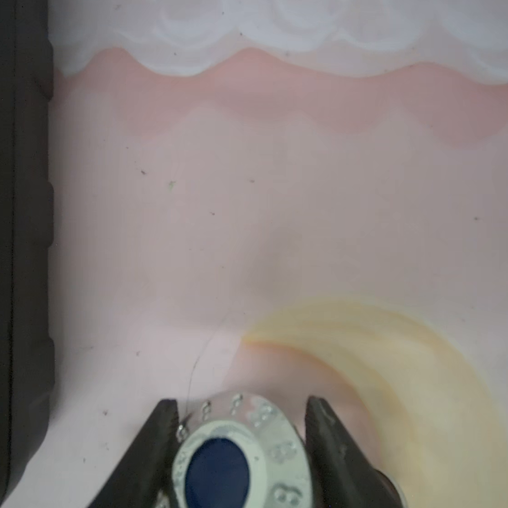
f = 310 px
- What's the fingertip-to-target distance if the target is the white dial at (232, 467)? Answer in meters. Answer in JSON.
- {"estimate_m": 0.026}
